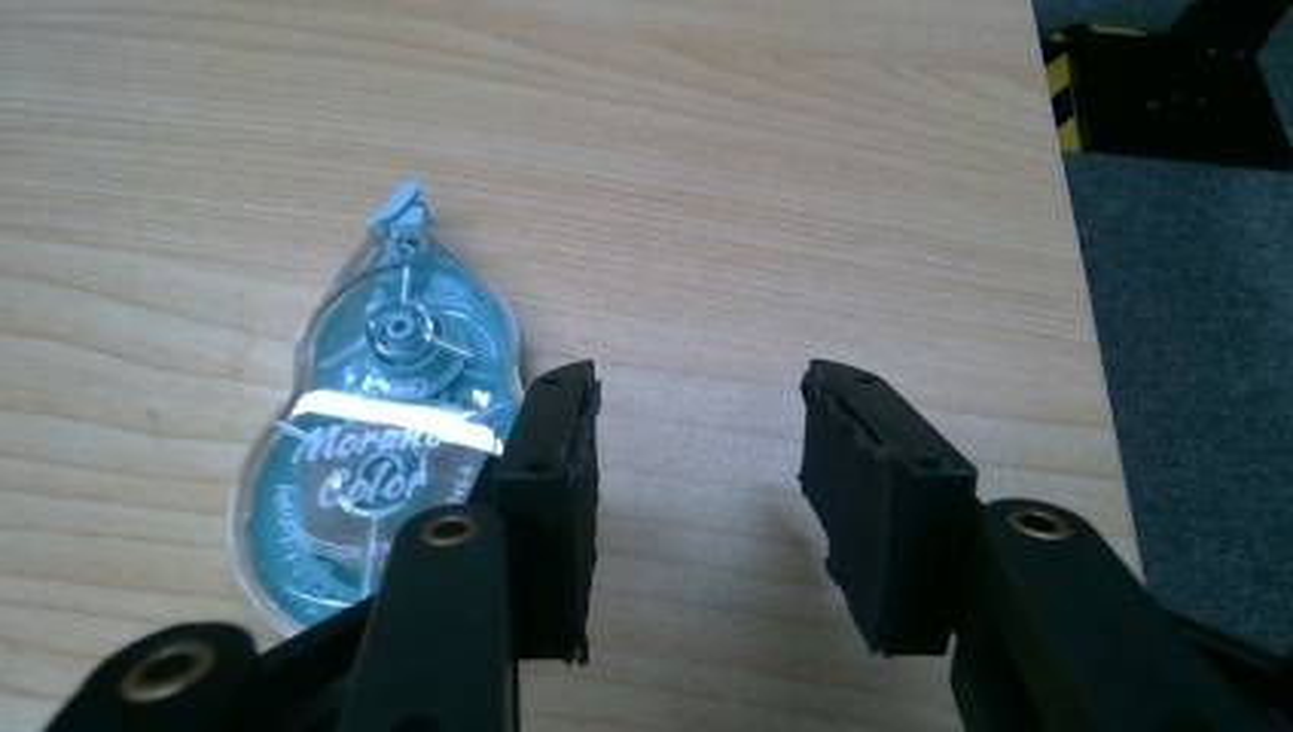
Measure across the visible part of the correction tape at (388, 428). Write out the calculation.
Physical size ≈ 7.0 cm
Opposite edges: (269, 620), (471, 272)
Size in the image = √((471 − 269)² + (620 − 272)²) = 402 px
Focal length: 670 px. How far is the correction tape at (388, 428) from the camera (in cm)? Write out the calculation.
Distance = focal length × physical size ÷ size in the image = 670 × 7.0 ÷ 402 = 11.7 cm
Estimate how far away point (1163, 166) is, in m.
1.068
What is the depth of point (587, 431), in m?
0.083
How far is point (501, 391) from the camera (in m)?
0.124
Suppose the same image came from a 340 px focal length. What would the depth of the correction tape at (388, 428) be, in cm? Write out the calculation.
Distance = focal length × physical size ÷ size in the image = 340 × 7.0 ÷ 402 = 5.9 cm
